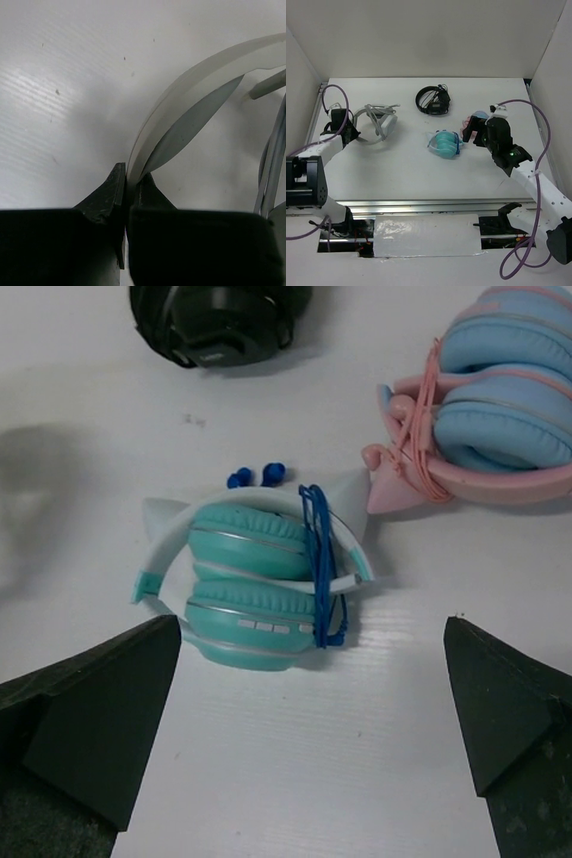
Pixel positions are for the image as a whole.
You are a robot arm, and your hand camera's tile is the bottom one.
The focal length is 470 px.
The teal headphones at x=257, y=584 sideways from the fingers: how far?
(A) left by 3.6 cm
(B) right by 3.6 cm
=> A
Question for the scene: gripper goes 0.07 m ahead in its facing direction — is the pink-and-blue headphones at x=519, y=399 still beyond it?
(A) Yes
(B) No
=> A
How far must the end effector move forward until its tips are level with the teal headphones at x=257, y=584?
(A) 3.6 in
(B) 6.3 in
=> A
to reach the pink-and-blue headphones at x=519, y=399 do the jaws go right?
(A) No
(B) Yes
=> B
